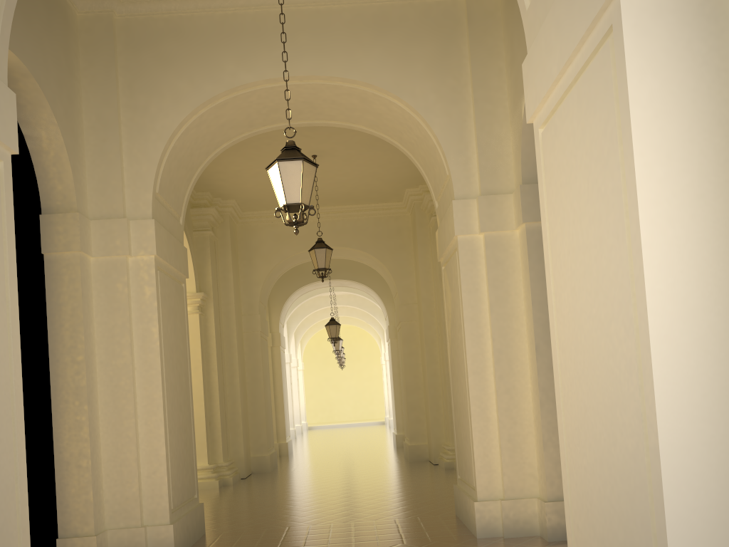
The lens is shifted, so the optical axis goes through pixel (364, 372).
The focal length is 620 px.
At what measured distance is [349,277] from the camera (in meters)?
20.5

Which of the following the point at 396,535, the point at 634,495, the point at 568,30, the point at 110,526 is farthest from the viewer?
the point at 396,535

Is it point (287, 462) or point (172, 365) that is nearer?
point (172, 365)

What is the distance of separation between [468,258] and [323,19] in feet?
11.1

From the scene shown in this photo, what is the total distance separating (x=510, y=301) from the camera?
7322mm

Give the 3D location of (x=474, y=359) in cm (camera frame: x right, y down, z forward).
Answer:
(130, -16, 739)

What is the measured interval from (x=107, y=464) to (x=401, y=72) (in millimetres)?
5778

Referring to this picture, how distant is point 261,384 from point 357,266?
6.49 m

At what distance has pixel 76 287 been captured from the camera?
693cm

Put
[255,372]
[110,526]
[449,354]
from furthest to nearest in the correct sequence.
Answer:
[255,372] → [449,354] → [110,526]

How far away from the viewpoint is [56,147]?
676 centimetres

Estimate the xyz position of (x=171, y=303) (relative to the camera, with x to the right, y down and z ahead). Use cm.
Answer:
(-246, -88, 796)

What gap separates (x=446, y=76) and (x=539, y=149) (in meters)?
3.85

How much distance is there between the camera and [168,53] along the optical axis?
745 centimetres

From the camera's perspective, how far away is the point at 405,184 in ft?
47.8

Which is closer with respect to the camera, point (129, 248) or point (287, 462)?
point (129, 248)

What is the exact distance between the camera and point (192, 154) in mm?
8222

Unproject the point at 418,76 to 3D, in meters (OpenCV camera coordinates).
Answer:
(0.65, -3.57, 7.51)

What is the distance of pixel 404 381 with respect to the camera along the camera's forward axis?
1603 centimetres

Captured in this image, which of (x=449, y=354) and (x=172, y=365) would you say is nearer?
(x=172, y=365)

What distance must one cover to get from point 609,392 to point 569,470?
89 centimetres

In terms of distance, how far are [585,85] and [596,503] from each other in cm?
237

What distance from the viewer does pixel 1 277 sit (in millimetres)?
4028
